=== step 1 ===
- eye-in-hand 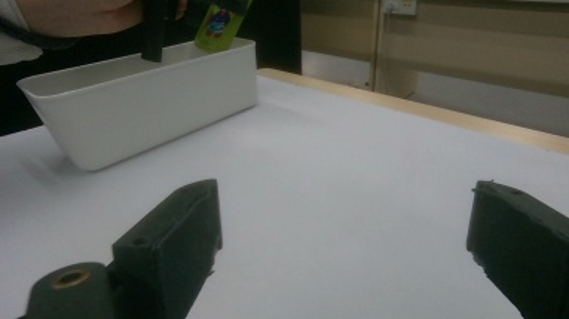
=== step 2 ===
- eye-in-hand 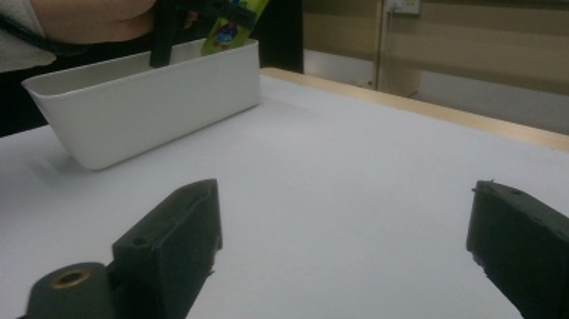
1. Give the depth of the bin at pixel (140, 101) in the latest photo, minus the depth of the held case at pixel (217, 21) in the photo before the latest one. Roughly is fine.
-72 millimeters
